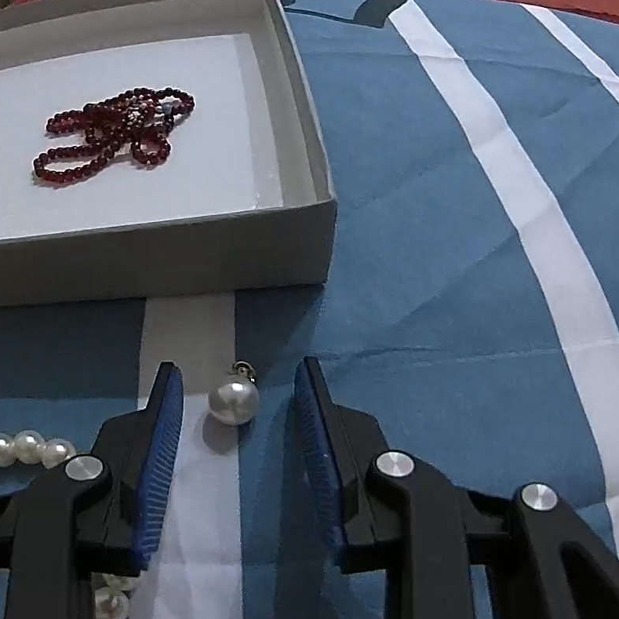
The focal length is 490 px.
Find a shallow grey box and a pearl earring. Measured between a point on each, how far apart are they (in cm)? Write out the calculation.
Shallow grey box: pixel (281, 245), depth ≈ 13.3 cm
Pearl earring: pixel (233, 404), depth ≈ 12.1 cm
Offset in the image plane ≈ 4.3 cm
Depth offset = 13.3 - 12.1 = 1.2 cm
Straight-line distance = √(offset in the image plane² + depth offset²) = √(4.3² + 1.2²) = 4.5 cm
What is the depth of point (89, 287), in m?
0.14
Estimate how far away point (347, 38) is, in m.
0.26
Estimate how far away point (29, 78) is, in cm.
25.3
